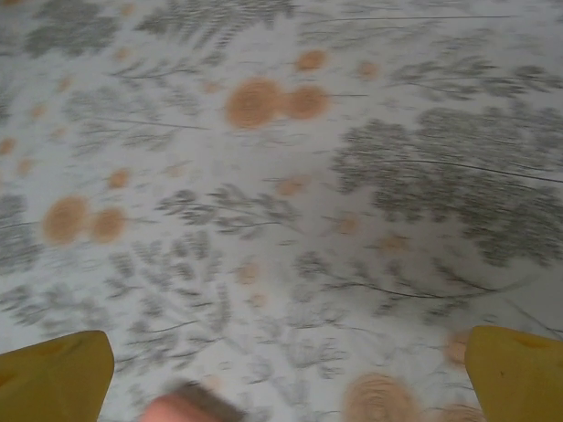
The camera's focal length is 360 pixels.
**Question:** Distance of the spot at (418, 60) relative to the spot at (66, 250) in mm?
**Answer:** It's about 294 mm.

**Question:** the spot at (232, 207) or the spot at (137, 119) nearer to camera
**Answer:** The spot at (232, 207) is closer.

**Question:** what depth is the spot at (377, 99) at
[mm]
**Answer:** Roughly 248 mm.

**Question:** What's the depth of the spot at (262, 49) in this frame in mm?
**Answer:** It's 290 mm away.

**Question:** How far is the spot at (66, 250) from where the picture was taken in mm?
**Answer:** It's about 269 mm away.

